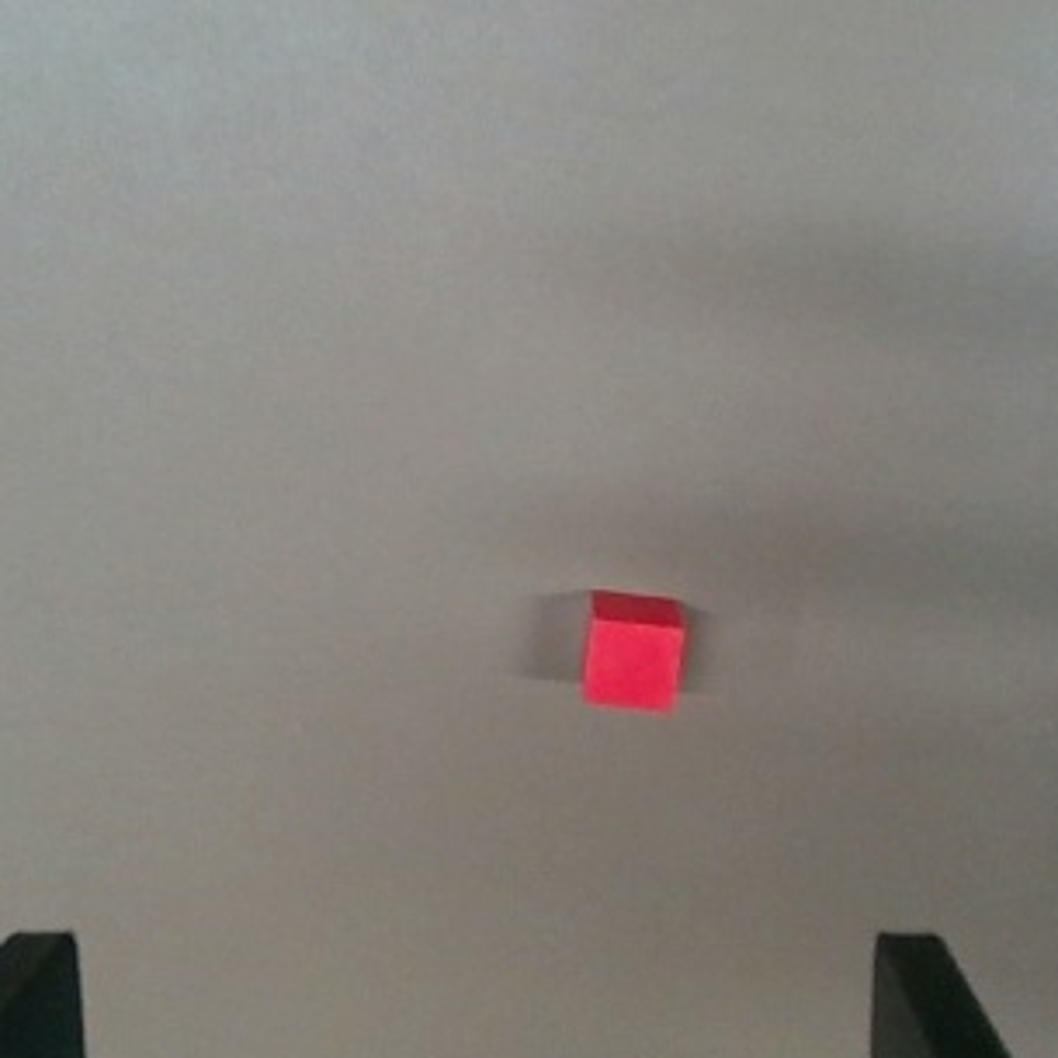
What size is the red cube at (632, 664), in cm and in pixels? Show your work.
True span ≈ 4.3 cm
Endpoints: (628, 705), (639, 595)
Span in pixels = √((639 - 628)² + (705 - 595)²) = 111 px
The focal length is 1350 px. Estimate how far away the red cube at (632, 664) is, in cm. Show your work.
Depth = focal length × true span / span in pixels = 1350 × 4.3 / 111 = 52.3 cm
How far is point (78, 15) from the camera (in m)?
0.478
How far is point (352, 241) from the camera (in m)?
0.502
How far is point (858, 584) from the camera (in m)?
0.541
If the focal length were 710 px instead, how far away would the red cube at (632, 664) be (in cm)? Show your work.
Depth = focal length × true span / span in pixels = 710 × 4.3 / 111 = 27.5 cm
